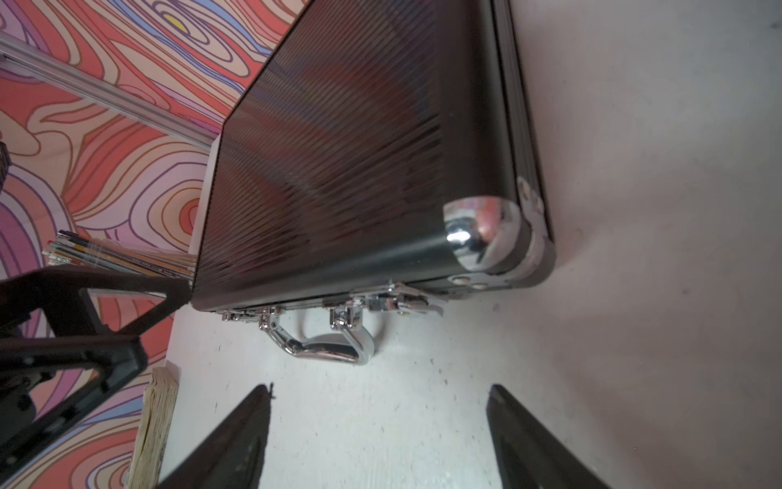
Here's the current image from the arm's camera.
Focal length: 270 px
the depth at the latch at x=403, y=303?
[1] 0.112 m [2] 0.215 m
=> [1]
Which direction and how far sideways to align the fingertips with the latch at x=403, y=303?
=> Right 0.009 m
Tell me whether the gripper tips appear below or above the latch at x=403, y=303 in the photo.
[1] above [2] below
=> [2]
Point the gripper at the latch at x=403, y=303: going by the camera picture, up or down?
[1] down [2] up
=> [2]
